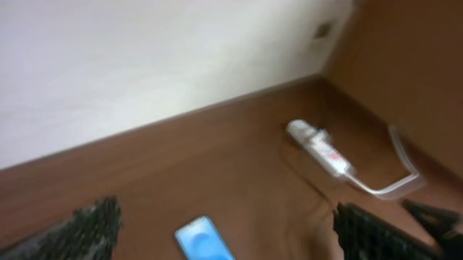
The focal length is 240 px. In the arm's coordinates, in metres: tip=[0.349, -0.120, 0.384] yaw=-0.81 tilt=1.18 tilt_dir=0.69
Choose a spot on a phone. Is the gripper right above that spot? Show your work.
Phone: at (203, 245)
Spot straight below the gripper: below the image
Gap right in the image ≈ 0.022 m
Gap up in the image ≈ 0.090 m
Image right, in the arm's axes = (cos(yaw), sin(yaw)) = (cos(-0.81), sin(-0.81)) = (0.689, -0.724)
Image up, in the arm's axes = (-sin(yaw), cos(yaw)) = (0.724, 0.689)
Move = gap right · image right + gap up · image up = 0.022 · (0.689, -0.724) + 0.090 · (0.724, 0.689) = (0.080, 0.046) m
New position = tip + move = (0.349, -0.120) + (0.080, 0.046) = (0.429, -0.074) m
Distance to move = √(0.080² + 0.046²) = 0.092 m
Lined up (within 0.02 m)? 0.092 ≥ 0.02, so no
